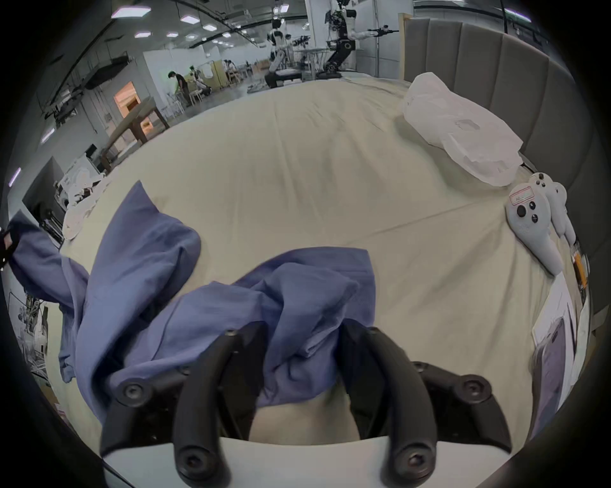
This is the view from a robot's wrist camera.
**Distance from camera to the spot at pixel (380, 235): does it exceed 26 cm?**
no

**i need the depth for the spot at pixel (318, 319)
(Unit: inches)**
3.9

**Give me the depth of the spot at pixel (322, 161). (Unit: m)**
0.187

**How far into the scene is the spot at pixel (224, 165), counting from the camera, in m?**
0.217

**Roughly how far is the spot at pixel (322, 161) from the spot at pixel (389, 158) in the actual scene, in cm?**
7.9

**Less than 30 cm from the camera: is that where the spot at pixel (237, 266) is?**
yes

